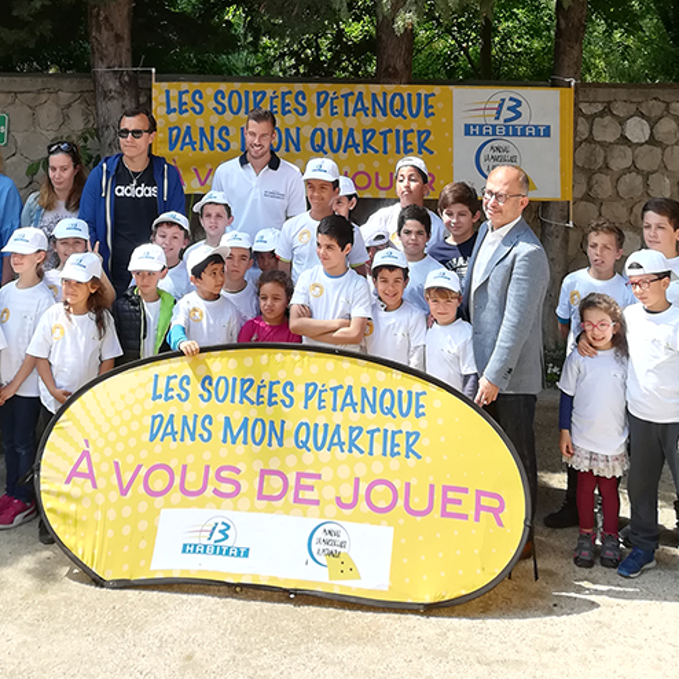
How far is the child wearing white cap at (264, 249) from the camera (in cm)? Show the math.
Edge pixels: (266, 228), (264, 271)
Actual size ≈ 22.6 cm
Size in the image = √((266 - 264)² + (271 - 228)²) = 43 px
Focal length ≈ 980 px
Distance from the camera = focal length · actual size / size in the image = 980 · 22.6 / 43 = 515.1 cm
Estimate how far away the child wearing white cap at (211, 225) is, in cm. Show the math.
Edge pixels: (222, 192), (186, 260)
Actual size ≈ 40.8 cm
Size in the image = √((222 - 186)² + (260 - 192)²) = 77 px
Distance from the camera = focal length · actual size / size in the image = 980 · 40.8 / 77 = 519.3 cm
